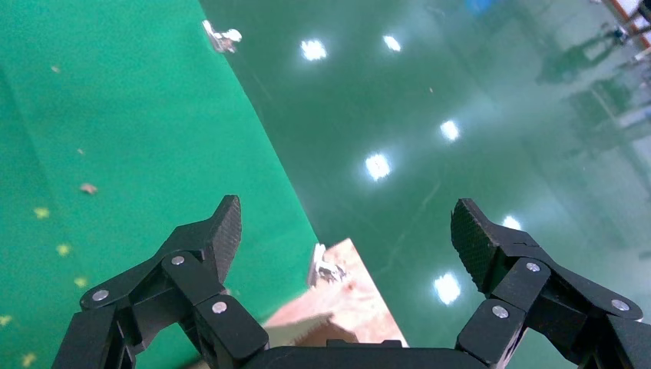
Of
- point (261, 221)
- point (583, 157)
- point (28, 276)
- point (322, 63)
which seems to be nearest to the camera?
point (28, 276)

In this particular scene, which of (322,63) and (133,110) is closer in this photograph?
(133,110)

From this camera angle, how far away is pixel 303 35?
755 mm

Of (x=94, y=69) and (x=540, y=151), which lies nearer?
(x=94, y=69)

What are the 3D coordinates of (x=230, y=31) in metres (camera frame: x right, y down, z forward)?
(-0.193, -0.313, 0.664)

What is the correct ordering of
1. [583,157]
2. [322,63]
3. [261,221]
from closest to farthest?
[261,221]
[322,63]
[583,157]

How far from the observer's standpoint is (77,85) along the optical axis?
1.529ft

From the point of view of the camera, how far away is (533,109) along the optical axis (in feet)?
3.459

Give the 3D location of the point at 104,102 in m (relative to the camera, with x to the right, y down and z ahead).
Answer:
(-0.318, -0.122, 0.473)

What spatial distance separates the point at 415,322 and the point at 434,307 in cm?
5.5

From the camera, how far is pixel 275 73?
67.7 cm

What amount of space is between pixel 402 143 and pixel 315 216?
0.976ft

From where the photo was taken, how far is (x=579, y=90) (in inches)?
48.70

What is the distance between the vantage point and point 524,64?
113.3 cm

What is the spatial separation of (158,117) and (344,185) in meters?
0.338

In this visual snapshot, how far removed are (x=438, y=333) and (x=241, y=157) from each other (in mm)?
483

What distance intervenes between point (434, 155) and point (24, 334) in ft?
2.491

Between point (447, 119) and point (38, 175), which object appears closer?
point (38, 175)

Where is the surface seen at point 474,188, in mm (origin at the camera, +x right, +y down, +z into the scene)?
(357, 1, 812)

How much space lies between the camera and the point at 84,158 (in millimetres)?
434

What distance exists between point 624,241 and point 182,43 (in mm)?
1298

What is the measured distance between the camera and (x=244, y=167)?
1.737 ft

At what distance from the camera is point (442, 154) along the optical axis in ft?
2.642
